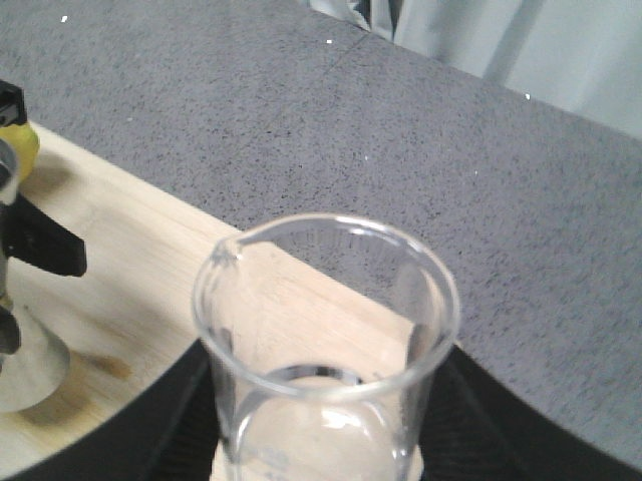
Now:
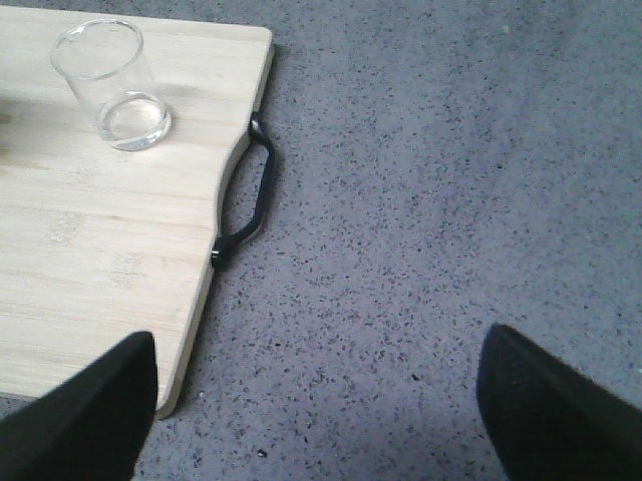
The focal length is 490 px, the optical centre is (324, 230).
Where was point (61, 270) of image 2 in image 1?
out of view
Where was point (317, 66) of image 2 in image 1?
hidden
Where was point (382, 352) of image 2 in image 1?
out of view
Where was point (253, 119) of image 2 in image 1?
out of view
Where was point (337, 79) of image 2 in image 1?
hidden
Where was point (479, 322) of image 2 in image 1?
out of view
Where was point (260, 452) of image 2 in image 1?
out of view
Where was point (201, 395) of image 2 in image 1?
out of view
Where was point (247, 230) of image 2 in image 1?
out of view
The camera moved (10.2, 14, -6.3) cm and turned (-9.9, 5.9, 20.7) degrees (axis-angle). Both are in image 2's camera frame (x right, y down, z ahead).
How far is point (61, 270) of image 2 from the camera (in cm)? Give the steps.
In image 1: out of view, so can't triangulate
Estimated depth ≈ 26.4 cm
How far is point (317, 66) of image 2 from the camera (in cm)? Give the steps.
In image 1: hidden, so can't triangulate
Estimated depth ≈ 37.2 cm
